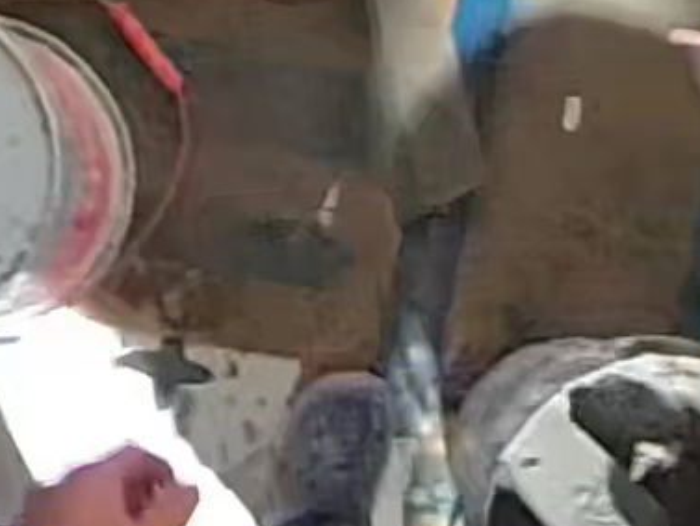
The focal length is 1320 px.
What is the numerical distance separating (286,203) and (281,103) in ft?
0.350

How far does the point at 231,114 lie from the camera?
142.4cm

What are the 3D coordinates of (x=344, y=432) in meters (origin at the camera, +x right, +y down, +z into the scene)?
(-0.006, 0.175, 1.367)

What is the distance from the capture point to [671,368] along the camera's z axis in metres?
1.280

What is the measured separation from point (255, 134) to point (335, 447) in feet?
1.125

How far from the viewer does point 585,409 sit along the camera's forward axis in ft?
4.107

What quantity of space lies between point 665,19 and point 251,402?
62.1cm

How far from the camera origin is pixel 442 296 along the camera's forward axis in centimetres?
141.3

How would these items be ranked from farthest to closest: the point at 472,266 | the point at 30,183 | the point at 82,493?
the point at 472,266 > the point at 30,183 > the point at 82,493

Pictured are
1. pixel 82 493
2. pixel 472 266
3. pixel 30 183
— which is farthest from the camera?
pixel 472 266

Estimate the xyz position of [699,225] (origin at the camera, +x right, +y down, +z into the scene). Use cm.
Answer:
(38.2, -4.1, 142.8)

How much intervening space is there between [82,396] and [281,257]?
0.840ft

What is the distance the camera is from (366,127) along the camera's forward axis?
56.08 inches

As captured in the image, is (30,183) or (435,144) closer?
(30,183)

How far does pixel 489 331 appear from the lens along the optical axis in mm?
1419

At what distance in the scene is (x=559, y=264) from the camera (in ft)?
4.675

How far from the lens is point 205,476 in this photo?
1.432 m

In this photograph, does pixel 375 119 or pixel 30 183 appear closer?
pixel 30 183

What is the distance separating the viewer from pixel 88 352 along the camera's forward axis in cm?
141.4

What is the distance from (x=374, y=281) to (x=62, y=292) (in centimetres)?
32.4

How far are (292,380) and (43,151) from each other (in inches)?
17.25

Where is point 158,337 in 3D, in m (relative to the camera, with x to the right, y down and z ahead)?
(-0.201, 0.079, 1.411)

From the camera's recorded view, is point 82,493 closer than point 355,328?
Yes
